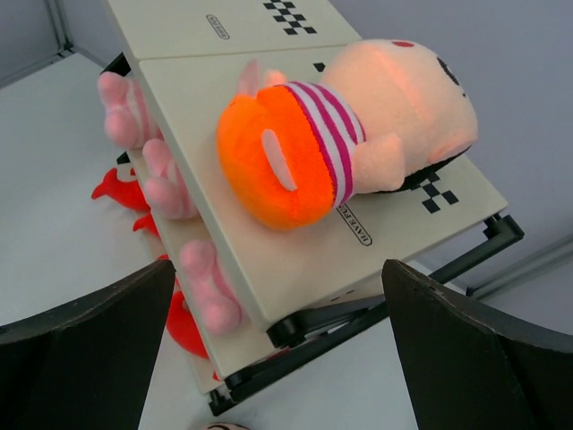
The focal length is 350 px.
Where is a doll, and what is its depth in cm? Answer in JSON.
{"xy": [387, 114], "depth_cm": 19.5}
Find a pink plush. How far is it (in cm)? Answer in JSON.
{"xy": [221, 313], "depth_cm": 31.4}
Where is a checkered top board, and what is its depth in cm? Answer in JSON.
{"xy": [281, 272], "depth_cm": 20.9}
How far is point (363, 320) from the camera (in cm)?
32.0
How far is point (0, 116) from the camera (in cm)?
71.0
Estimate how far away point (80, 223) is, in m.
0.636
